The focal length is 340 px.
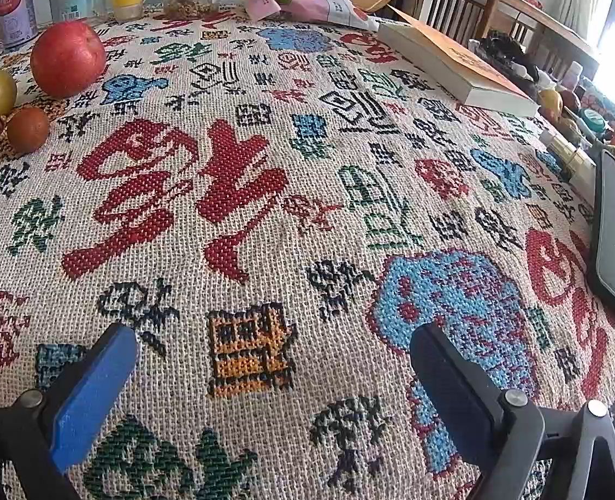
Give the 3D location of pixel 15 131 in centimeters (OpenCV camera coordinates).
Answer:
(-18.3, -7.3, 14.2)

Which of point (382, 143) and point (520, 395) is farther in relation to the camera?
point (382, 143)

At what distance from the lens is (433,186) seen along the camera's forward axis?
20.0cm

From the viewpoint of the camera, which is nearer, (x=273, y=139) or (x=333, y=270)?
(x=333, y=270)

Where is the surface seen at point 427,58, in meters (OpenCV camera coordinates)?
(0.147, -0.220, 0.330)

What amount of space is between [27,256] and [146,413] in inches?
3.81

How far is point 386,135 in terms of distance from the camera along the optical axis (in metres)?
0.22

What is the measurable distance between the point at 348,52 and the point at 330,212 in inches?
10.17

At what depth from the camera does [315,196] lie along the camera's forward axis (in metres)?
0.17

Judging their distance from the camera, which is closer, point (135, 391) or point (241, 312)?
point (135, 391)

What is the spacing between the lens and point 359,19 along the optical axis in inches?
15.71

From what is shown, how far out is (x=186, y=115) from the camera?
7.76 inches

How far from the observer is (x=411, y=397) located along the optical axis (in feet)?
0.39

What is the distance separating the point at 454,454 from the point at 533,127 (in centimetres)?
38.5

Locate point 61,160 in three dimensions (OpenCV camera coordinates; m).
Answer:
(-0.151, -0.054, 0.162)

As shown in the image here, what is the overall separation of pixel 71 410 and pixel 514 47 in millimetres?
942

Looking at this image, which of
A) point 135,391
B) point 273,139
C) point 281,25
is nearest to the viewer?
point 135,391

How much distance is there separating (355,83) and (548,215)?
0.20 metres

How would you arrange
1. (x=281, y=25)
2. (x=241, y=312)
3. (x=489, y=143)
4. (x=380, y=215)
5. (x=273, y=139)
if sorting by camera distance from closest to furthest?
1. (x=241, y=312)
2. (x=380, y=215)
3. (x=273, y=139)
4. (x=489, y=143)
5. (x=281, y=25)

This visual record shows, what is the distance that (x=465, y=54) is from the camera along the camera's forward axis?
342 millimetres

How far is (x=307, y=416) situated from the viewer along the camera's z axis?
4.22 inches

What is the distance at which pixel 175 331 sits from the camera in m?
0.12

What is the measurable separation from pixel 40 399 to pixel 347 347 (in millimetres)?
105
